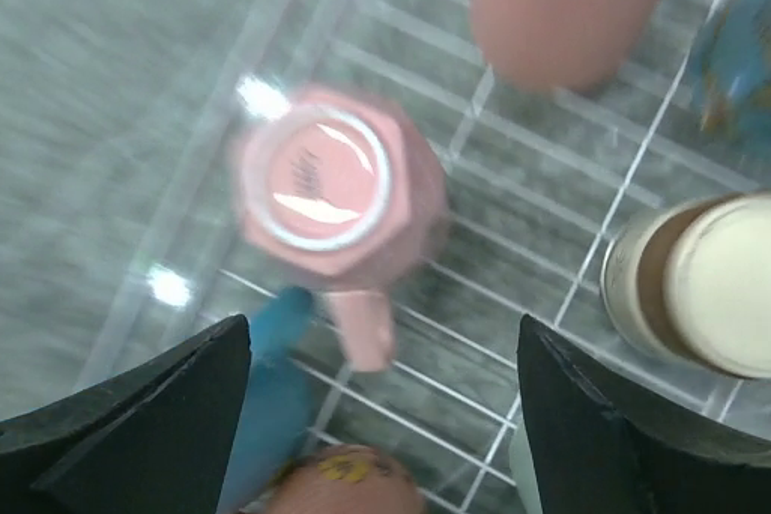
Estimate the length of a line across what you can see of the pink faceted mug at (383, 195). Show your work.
Real span ≈ 6.3 cm
Endpoints: (294, 269), (433, 155)
Span in the image = √((433 - 294)² + (269 - 155)²) = 180 px
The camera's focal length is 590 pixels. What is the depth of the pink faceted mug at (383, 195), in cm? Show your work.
Depth = focal length × real span / span in the image = 590 × 6.3 / 180 = 20.6 cm
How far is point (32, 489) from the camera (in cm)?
6.5
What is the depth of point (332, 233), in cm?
19.5
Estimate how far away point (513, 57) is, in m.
0.278
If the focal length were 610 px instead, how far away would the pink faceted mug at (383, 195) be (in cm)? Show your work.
Depth = focal length × real span / span in the image = 610 × 6.3 / 180 = 21.4 cm
